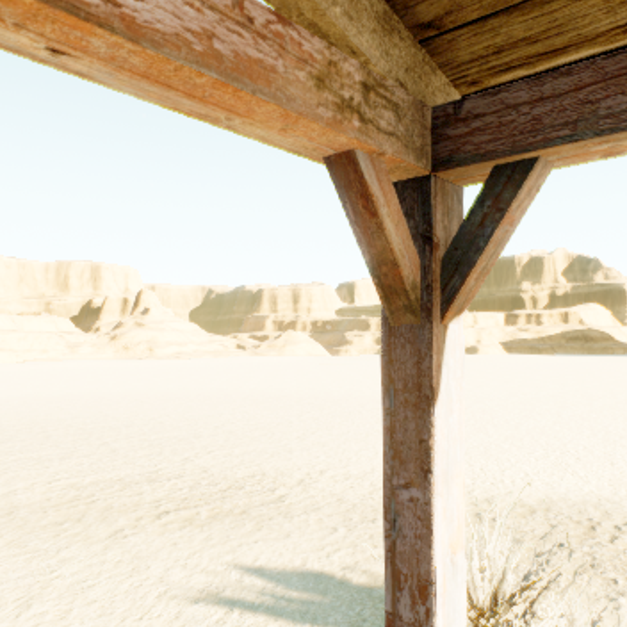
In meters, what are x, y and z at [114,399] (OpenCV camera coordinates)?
(-9.66, 4.43, 28.67)

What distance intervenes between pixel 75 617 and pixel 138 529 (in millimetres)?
2643

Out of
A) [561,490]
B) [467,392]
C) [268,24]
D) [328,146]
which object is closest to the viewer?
[268,24]

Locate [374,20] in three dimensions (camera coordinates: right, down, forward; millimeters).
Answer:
(158, -701, 1461)

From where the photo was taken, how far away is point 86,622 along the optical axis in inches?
209

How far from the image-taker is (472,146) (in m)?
1.47

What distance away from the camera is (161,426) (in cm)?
1873

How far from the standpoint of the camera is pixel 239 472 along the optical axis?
455 inches

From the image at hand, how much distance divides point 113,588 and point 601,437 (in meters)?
13.3

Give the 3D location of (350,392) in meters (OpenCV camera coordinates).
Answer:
(2.08, 4.42, 30.45)

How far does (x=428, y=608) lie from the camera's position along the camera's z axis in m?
1.48

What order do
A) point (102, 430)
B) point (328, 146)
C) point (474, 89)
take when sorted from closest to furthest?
point (328, 146) < point (474, 89) < point (102, 430)

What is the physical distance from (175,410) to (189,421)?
3.68m

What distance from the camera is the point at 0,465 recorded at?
13.0 metres

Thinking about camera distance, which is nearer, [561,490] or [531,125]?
[531,125]

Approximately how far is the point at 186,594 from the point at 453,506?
5.22 meters

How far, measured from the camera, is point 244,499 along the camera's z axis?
31.1ft

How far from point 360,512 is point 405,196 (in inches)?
306

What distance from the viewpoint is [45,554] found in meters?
7.19

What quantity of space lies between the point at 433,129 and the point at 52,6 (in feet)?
3.21

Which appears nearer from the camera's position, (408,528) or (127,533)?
(408,528)

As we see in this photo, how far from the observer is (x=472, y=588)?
483cm

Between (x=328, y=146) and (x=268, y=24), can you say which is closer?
(x=268, y=24)
